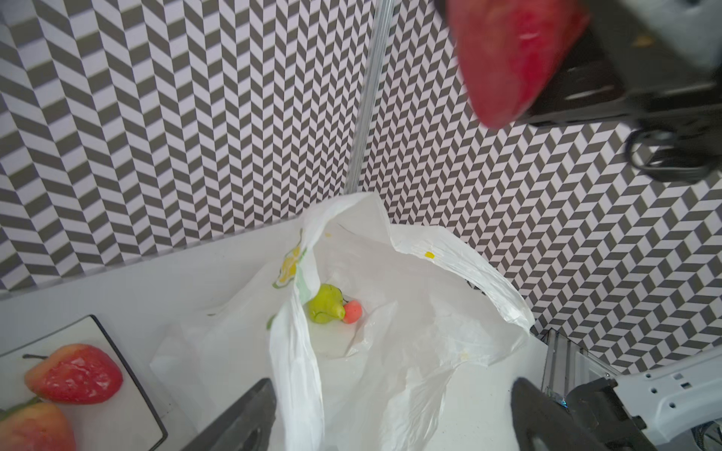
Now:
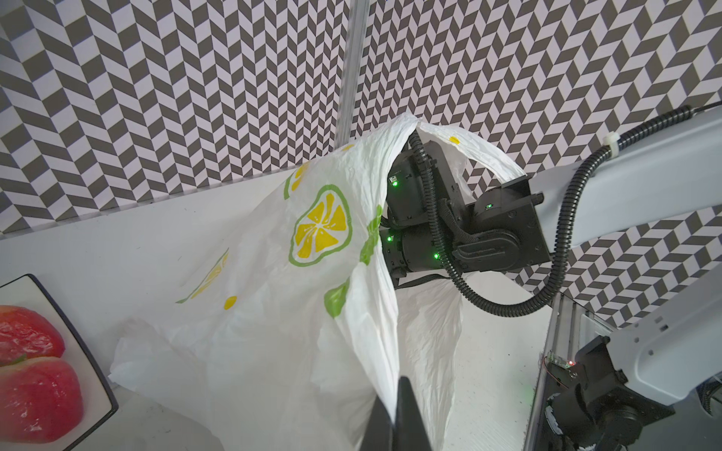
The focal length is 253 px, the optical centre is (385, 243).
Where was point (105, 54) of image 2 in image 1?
[170, 133]
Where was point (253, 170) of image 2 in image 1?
[272, 217]
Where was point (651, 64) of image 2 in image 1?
[610, 138]
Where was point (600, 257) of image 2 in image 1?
[588, 298]
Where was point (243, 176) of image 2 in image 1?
[264, 223]
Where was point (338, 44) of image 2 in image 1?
[350, 112]
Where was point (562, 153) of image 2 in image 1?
[546, 206]
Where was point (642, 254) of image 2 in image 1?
[625, 295]
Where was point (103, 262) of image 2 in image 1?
[146, 303]
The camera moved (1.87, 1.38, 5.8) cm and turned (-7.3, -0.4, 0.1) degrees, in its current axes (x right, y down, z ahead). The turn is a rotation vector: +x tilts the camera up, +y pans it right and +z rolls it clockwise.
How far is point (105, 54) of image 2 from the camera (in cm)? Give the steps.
Same point in image 1: (170, 133)
Lens distortion: small, but non-square pixels can throw off triangulation
Estimated depth: about 34.8 cm
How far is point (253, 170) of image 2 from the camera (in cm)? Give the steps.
Same point in image 1: (272, 217)
Lens distortion: small
With the camera's turn undone = (272, 217) rotated by (7.3, 0.4, -0.1) degrees = (272, 184)
Parallax in x = 272 - 253 = 19 px
Pixels from centre = 272 - 385 = -113 px
Depth = (focal length * move right - pixels from centre * move ahead) / parallax = (253 * 1.87 - (-113) * 5.8) / 19 = (473.11 - (-655.4)) / 19 = 1128.51 / 19 = 59.4 cm
